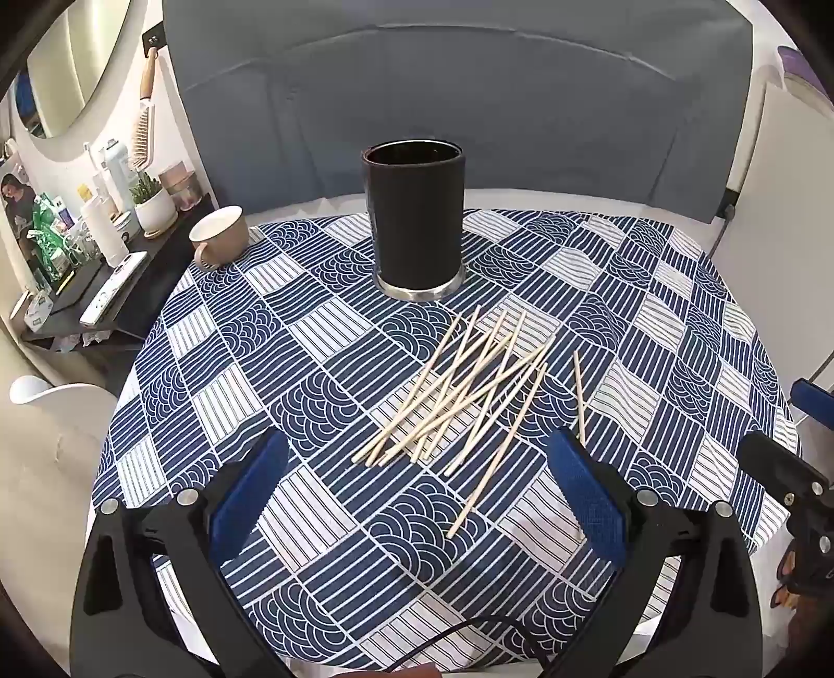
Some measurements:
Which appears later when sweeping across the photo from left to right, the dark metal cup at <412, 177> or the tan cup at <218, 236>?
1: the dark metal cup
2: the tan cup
1: the dark metal cup
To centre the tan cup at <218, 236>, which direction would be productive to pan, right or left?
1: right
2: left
2: left
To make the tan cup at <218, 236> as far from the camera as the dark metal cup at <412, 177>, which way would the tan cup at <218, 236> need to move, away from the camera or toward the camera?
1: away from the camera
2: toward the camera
2: toward the camera
